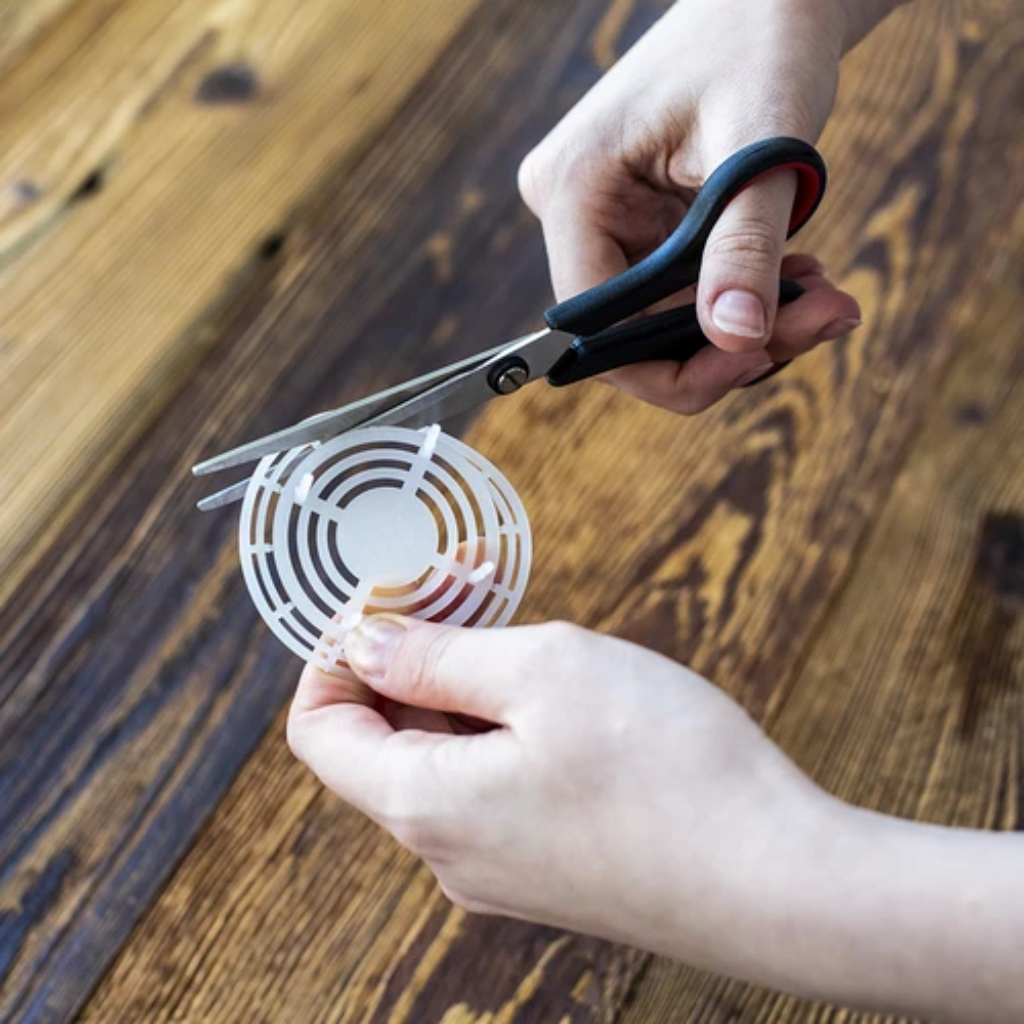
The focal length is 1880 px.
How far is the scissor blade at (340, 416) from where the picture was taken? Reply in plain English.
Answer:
45.3 cm.
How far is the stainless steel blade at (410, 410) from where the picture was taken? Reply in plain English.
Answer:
46.2 cm.
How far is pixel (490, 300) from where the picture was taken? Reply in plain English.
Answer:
62.0 cm.
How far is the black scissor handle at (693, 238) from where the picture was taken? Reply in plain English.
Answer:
47.4 cm.
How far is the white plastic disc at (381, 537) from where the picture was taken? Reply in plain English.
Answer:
45.8 cm.
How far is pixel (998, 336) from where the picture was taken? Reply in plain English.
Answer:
61.7 cm.
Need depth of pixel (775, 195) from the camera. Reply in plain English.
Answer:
Pixel (775, 195) sits about 47.8 cm away.
